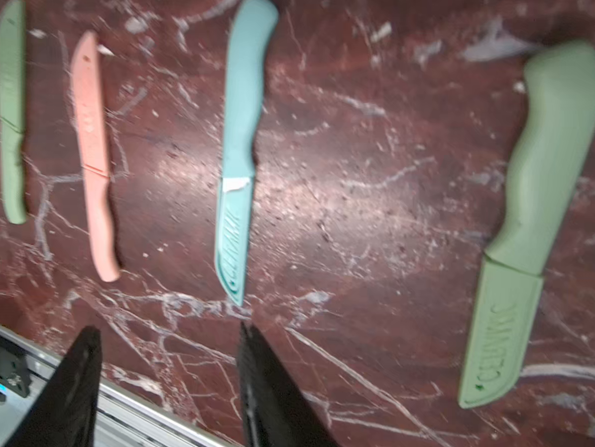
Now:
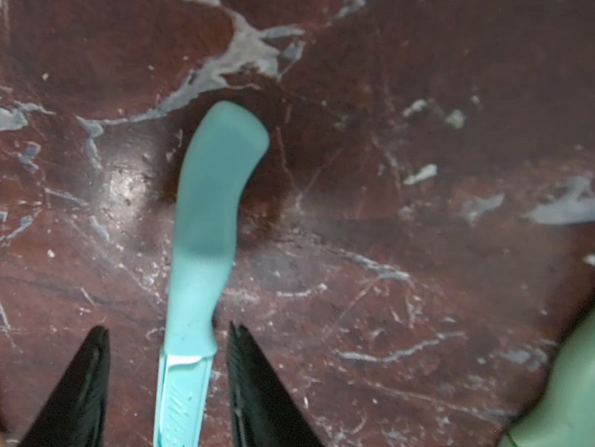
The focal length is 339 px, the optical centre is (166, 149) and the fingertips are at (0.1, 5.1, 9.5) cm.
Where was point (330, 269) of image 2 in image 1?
[329, 111]
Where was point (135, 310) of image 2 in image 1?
[204, 153]
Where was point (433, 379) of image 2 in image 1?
[417, 203]
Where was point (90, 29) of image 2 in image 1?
out of view
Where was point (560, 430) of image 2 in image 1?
[514, 230]
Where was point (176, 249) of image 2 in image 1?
[227, 94]
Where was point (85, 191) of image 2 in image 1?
[176, 67]
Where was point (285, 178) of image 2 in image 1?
[294, 45]
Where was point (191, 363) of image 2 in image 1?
[238, 188]
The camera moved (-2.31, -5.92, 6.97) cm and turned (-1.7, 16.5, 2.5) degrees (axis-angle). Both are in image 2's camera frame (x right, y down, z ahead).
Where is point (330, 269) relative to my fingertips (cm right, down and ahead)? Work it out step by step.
In image 1: (329, 111)
Lens distortion: small
Without the rotation = (329, 111) rotated by (1.7, -16.5, -2.5) degrees = (219, 100)
Shift in y = 100 − 269 = -169 px
Pixels from centre = 100 − 149 = -49 px
Depth = (focal length × move down − pixels from centre × move ahead) / shift = (339 × (-5.92) − (-49) × 6.97) / (-169) = (-2006.88 − (-341.53)) / (-169) = -1665.35 / (-169) = 9.9 cm
Right of the camera ≈ 4.8 cm
Down from the camera ≈ 3.3 cm
Offset = (right, down, depth) − fingertips = (4.8, 3.3, 9.9) − (0.1, 5.1, 9.5) = (4.7, -1.8, 0.4) cm
Between the fingers? maybe
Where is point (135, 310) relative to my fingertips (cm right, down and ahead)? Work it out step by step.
In image 1: (204, 153)
Lens distortion: small
Without the rotation = (204, 153) rotated by (1.7, -16.5, -2.5) degrees = (106, 143)
Shift in y = 143 − 310 = -167 px
Pixels from centre = 143 − 149 = -6 px
Depth = (focal length × move down − pixels from centre × move ahead) / shift = (339 × (-5.92) − (-6) × 6.97) / (-167) = (-2006.88 − (-41.82)) / (-167) = -1965.06 / (-167) = 11.8 cm
Right of the camera ≈ -1.1 cm
Down from the camera ≈ 5.3 cm
Offset = (right, down, depth) − fingertips = (-1.1, 5.3, 11.8) − (0.1, 5.1, 9.5) = (-1.2, 0.2, 2.3) cm
Between the fingers? no
